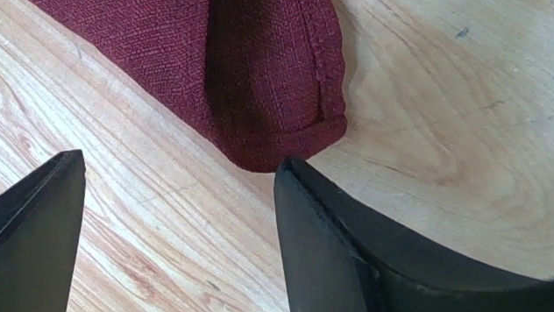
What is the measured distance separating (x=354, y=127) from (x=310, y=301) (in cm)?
6.9

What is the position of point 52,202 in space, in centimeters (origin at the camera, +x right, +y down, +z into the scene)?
(-4.6, 1.0, 11.0)

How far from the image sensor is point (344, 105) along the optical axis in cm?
16.5

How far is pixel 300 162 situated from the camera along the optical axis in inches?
5.40

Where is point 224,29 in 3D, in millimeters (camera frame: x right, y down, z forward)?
(-16, -38, 167)

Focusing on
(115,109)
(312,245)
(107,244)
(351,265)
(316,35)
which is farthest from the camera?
(107,244)

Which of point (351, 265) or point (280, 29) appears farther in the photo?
point (280, 29)

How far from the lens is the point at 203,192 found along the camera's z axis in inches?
7.61

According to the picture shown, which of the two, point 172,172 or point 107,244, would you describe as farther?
point 107,244

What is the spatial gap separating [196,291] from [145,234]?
0.091 ft

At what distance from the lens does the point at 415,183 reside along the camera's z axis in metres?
0.169

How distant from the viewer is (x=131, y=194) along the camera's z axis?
204 millimetres

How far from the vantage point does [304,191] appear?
11.6 centimetres

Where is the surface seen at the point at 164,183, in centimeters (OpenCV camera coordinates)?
(-4.0, 1.0, 19.8)

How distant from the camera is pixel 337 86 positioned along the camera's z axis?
16.3 centimetres

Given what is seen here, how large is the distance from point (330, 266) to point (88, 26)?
12.5 cm

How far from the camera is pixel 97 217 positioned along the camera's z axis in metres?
0.213

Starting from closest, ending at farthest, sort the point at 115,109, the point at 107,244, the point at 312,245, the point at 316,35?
the point at 312,245 → the point at 316,35 → the point at 115,109 → the point at 107,244

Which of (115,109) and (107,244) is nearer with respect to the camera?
(115,109)

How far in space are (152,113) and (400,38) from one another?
83mm

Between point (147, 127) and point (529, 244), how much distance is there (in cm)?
11.8

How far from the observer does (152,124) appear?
191 millimetres

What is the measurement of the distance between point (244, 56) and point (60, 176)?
7.1cm
